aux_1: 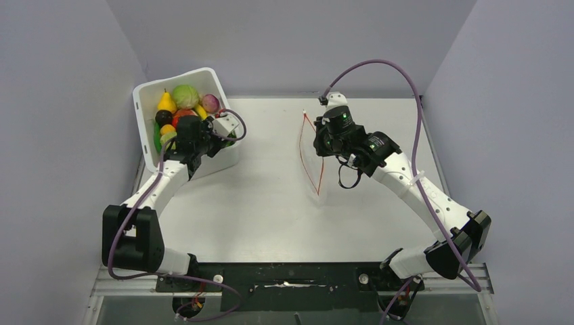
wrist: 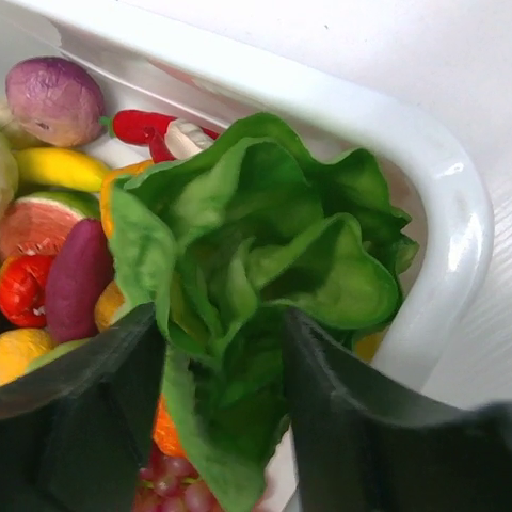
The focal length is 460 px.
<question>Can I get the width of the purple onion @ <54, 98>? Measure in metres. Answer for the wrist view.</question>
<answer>0.07 m</answer>
